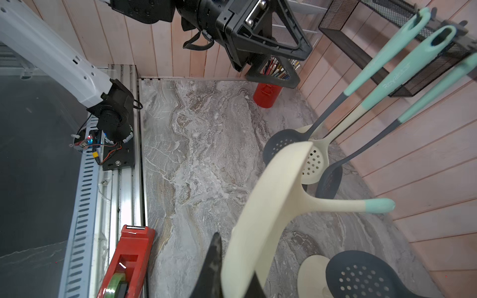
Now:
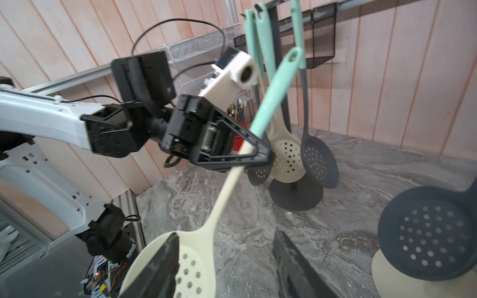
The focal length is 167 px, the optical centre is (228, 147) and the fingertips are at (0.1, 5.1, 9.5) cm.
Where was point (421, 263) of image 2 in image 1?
[344, 295]
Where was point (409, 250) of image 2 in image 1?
[342, 283]
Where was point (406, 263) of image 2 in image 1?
[335, 288]
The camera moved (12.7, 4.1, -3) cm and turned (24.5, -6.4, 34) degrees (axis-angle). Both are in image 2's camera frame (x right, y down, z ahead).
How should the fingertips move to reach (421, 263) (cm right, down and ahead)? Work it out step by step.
In image 1: (344, 295)
Lens distortion: small, but non-square pixels can throw off triangulation
Depth ≈ 19.2 cm
Right of the camera ≈ 22.2 cm
Down from the camera ≈ 12.5 cm
Offset = (right, down, depth) − fingertips = (22.2, 12.5, 19.2) − (0.1, 5.1, 9.5) = (22.1, 7.4, 9.7) cm
Between the fingers? no
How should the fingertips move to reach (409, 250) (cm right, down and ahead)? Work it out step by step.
In image 1: (342, 283)
Lens distortion: small, but non-square pixels can throw off triangulation
Depth ≈ 20.9 cm
Right of the camera ≈ 22.6 cm
Down from the camera ≈ 12.2 cm
Offset = (right, down, depth) − fingertips = (22.6, 12.2, 20.9) − (0.1, 5.1, 9.5) = (22.5, 7.1, 11.4) cm
Between the fingers? no
